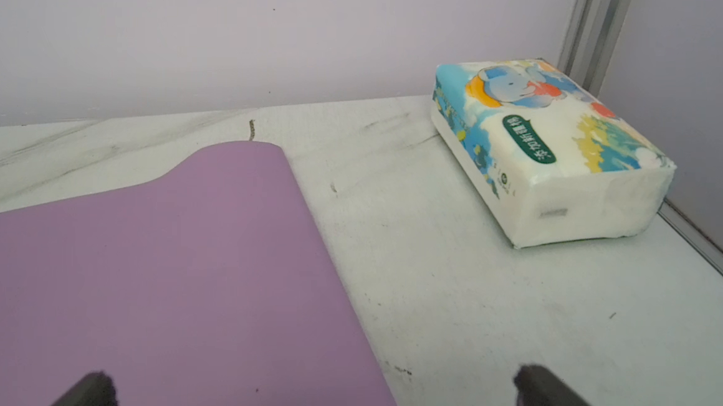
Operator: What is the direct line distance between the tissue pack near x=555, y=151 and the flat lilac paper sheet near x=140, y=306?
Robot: Approximately 24.5 cm.
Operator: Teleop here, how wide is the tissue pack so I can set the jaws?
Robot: Approximately 9.9 cm.
